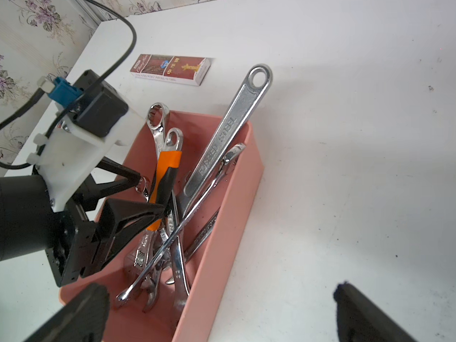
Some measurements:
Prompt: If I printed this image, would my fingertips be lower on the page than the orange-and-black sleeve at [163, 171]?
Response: Yes.

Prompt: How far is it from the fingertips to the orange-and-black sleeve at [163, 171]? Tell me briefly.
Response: About 20.8 cm.

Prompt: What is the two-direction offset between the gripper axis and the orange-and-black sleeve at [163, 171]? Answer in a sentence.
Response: Shift 6.1 cm left and 5.5 cm down.

